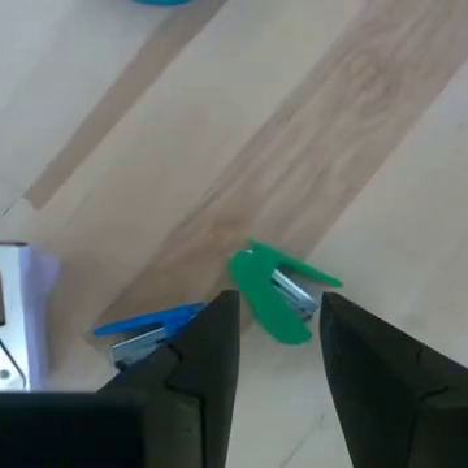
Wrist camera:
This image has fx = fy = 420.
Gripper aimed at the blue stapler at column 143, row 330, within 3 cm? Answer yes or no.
no

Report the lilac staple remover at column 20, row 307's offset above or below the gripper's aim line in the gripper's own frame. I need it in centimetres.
1.6 down

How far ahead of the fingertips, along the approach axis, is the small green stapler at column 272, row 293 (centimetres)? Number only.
4.3

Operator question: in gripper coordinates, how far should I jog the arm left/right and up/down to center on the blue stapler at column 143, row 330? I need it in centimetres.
4.7 left and 3.3 down

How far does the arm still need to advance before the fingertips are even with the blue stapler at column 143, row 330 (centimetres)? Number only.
4.0

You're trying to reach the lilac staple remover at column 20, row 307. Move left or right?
left

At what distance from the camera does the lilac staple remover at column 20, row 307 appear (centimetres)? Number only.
14.1

